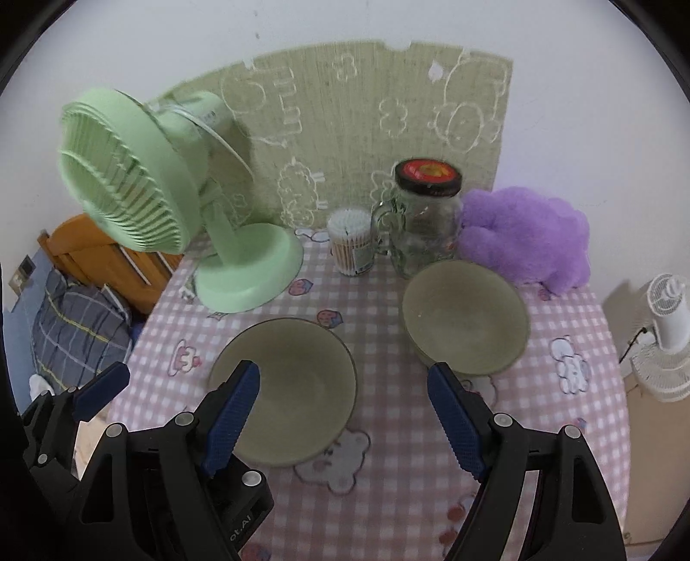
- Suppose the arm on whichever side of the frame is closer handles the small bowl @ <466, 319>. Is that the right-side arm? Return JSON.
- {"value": "yes"}
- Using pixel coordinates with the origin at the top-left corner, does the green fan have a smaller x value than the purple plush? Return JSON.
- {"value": "yes"}
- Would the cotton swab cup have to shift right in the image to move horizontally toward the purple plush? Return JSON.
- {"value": "yes"}
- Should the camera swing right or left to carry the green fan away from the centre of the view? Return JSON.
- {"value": "right"}
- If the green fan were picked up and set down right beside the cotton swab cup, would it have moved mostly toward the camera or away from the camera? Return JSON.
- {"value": "away from the camera"}
